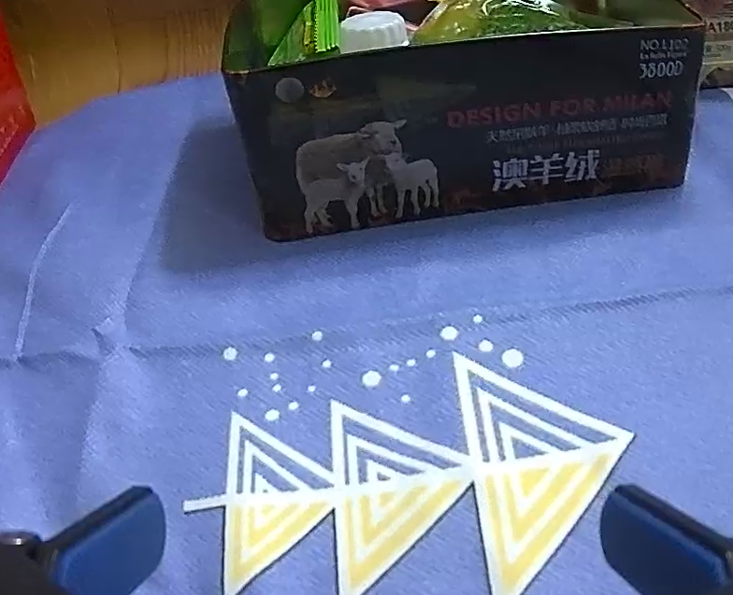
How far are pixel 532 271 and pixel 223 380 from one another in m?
0.128

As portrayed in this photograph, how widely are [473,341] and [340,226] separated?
0.286 ft

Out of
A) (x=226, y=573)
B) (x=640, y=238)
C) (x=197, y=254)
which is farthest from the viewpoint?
(x=197, y=254)

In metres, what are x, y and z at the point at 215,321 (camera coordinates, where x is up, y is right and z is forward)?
(-0.009, -0.060, 0.273)

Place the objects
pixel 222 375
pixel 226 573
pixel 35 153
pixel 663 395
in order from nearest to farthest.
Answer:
pixel 226 573
pixel 663 395
pixel 222 375
pixel 35 153

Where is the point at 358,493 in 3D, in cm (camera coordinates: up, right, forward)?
(-6.3, -0.3, 21.7)

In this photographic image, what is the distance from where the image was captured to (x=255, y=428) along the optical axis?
0.237 meters

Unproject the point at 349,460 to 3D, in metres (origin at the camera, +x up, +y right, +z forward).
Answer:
(-0.054, -0.006, 0.226)

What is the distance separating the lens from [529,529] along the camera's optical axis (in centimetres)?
20.1

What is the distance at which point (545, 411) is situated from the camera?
0.750 ft

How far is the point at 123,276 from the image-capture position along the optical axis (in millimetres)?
298

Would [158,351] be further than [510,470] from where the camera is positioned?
Yes

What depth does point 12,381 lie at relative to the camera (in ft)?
0.861

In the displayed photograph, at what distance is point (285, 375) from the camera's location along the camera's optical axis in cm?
25.1

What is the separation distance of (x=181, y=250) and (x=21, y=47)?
245 millimetres

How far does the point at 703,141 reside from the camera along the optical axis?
327 millimetres

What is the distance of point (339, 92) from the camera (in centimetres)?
26.0

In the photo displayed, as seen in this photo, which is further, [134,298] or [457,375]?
[134,298]

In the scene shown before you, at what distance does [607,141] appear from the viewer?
28.7 cm

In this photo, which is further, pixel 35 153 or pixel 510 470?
pixel 35 153

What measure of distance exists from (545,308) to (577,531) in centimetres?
8.9

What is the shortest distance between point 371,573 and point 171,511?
7.0 cm

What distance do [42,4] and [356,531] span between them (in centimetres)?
40.0
